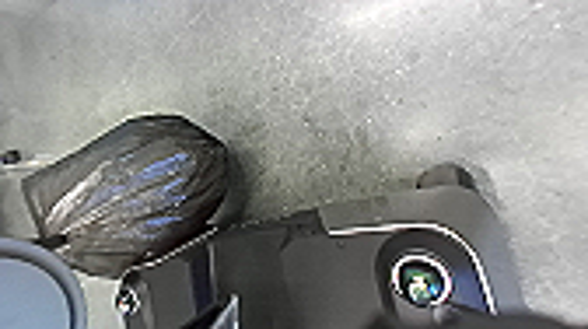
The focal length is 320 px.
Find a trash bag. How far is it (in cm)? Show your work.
Position in the image: (127, 197)
Opposite edges: (104, 138), (164, 249)
Size in pixels = sqrt((164 - 104)^2 + (249 - 138)^2) = 126 px
True size: about 22.4 cm
Distance from the camera = focal length * true size / size in pixels = 320 * 22.4 / 126 = 56.9 cm
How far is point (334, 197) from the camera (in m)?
0.662
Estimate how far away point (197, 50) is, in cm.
80.5
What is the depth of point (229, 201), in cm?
81.1
